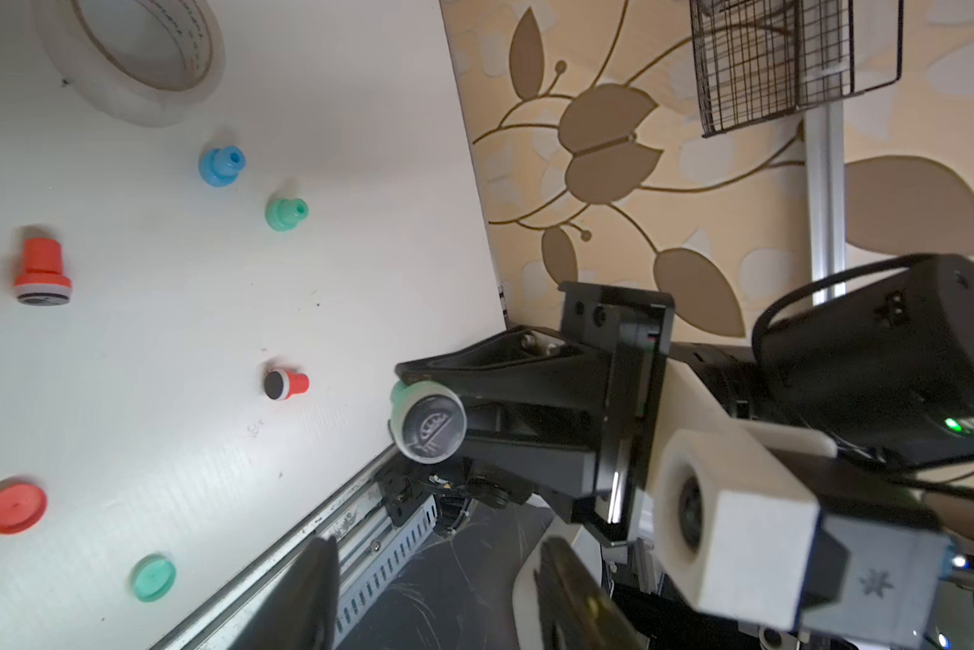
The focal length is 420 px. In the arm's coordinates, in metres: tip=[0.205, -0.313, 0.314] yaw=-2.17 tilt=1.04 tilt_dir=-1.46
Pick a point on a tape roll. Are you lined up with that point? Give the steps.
Tape roll: pixel (129, 34)
Where the gripper would land if lowered vertically: (84, 444)
Gap right in the image ≈ 0.000 m
Gap up in the image ≈ 0.273 m
Image right, in the arm's axes = (cos(yaw), sin(yaw)) = (cos(-2.17), sin(-2.17)) = (-0.564, -0.826)
Image up, in the arm's axes = (-sin(yaw), cos(yaw)) = (0.826, -0.564)
Move = gap right × image right + gap up × image up = 0.000 × (-0.564, -0.826) + 0.273 × (0.826, -0.564) = (0.225, -0.154) m
Goal = tip + move = (0.205, -0.313) + (0.225, -0.154) = (0.430, -0.467) m
Length of the move = √(0.225² + (-0.154)²) = 0.273 m
Lined up (within 0.02 m)? 0.273 ≥ 0.02, so no
